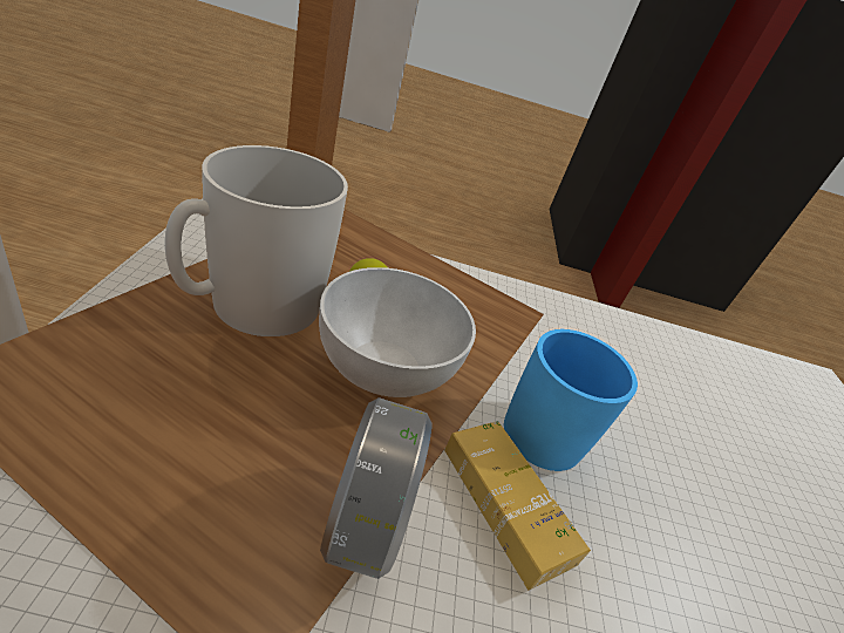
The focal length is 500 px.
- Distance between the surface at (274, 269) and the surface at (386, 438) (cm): 16.7 cm
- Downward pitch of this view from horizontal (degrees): 36 deg
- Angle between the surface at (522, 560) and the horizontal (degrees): 90 deg
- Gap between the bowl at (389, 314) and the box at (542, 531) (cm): 3.3 cm
